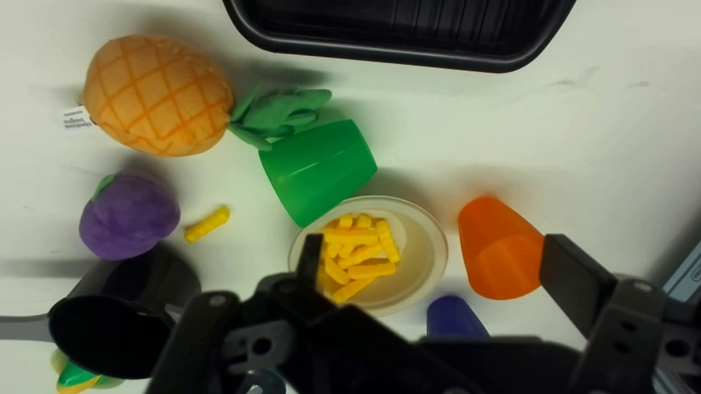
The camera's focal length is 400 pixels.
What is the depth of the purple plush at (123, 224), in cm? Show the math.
Physical size ≈ 8.2 cm
Opposite edges: (99, 257), (159, 179)
Size in pixels = √((159 - 99)² + (257 - 179)²) = 98 px
Depth = focal length × physical size / size in pixels = 400 × 8.2 / 98 = 33.5 cm
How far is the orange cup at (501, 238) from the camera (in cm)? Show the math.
Physical size ≈ 9.9 cm
Opposite edges: (493, 196), (513, 299)
Size in pixels = √((513 - 493)² + (299 - 196)²) = 105 px
Depth = focal length × physical size / size in pixels = 400 × 9.9 / 105 = 37.7 cm
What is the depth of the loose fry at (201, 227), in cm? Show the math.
Physical size ≈ 5.3 cm
Opposite edges: (185, 238), (229, 210)
Size in pixels = √((229 - 185)² + (238 - 210)²) = 52 px
Depth = focal length × physical size / size in pixels = 400 × 5.3 / 52 = 40.8 cm
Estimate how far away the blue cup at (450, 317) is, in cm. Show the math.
Physical size ≈ 5.6 cm
Opposite edges: (426, 317), (477, 317)
Size in pixels = 477 - 426 = 51 px
Depth = focal length × physical size / size in pixels = 400 × 5.6 / 51 = 43.9 cm
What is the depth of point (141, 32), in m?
0.309
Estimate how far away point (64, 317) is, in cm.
36.2
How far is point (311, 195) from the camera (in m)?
0.315
